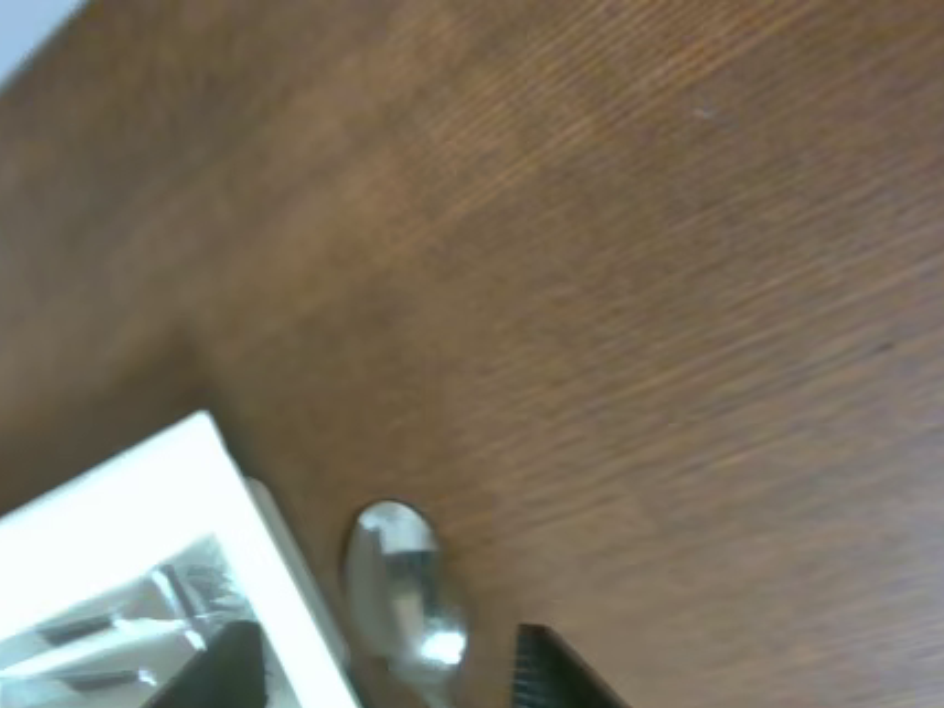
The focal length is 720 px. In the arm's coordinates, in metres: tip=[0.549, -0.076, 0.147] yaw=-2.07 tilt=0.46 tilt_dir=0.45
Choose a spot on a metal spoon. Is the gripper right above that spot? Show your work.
Metal spoon: at (409, 616)
Where the gripper would land: (557, 432)
Error right in the image ≈ -0.050 m
Error up in the image ≈ -0.075 m
Image right, in the arm's axes = (cos(yaw), sin(yaw)) = (cos(-2.07), sin(-2.07)) = (-0.479, -0.878)
Image up, in the arm's axes = (-sin(yaw), cos(yaw)) = (0.878, -0.479)
Move = error right · image right + error up · image up = -0.050 · (-0.479, -0.878) + (-0.075) · (0.878, -0.479) = (-0.042, 0.080) m
New position = tip + move = (0.549, -0.076) + (-0.042, 0.080) = (0.507, 0.004) m
Length of the move = √((-0.042)² + 0.080²) = 0.090 m
Lined up (within 0.02 m)? 0.090 ≥ 0.02, so no
